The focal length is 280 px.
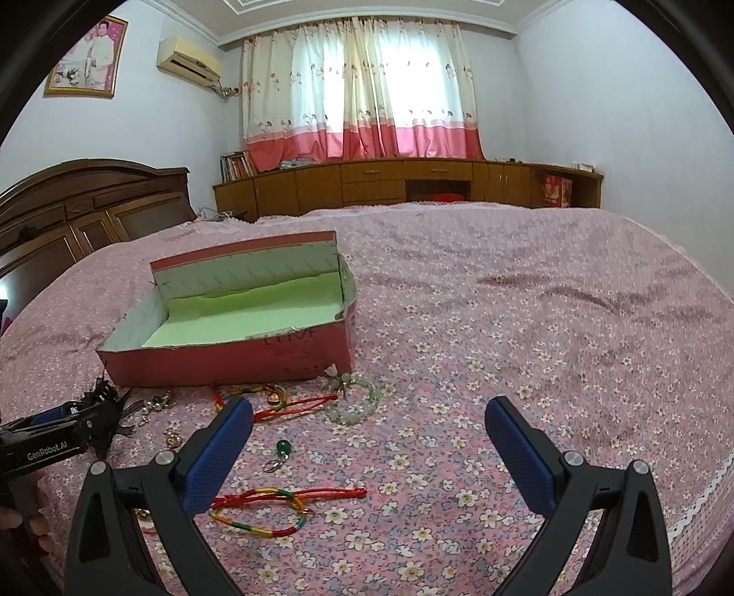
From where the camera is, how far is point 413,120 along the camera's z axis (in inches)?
96.72

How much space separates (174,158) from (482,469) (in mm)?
2534

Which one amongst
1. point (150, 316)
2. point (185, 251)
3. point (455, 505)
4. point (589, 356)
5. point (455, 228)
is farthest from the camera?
point (185, 251)

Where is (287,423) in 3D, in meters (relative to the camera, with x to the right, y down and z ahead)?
(-0.058, 0.077, 0.188)

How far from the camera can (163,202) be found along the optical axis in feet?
4.478

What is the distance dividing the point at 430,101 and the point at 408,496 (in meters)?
3.396

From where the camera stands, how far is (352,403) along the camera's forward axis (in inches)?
7.98

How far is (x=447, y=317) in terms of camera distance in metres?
0.283

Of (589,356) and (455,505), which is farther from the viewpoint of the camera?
(589,356)

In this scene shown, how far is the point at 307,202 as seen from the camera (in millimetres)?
2442

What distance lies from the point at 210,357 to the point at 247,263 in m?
0.167

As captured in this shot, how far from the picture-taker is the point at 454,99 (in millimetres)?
2359

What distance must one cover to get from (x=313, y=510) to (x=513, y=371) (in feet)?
0.590

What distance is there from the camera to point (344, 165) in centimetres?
228.7

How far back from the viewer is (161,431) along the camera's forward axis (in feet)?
0.567

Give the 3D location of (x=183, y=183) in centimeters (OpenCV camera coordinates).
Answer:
(-142.4, -104.1, 165.7)

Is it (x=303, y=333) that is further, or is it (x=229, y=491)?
(x=303, y=333)

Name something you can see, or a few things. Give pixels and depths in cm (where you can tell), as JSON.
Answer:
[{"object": "red cord bracelet", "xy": [280, 404]}, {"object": "pale jade bead bracelet", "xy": [356, 404]}, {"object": "green bead pendant", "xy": [282, 452], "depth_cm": 16.3}, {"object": "red-yellow-green woven bracelet", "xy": [266, 509]}]
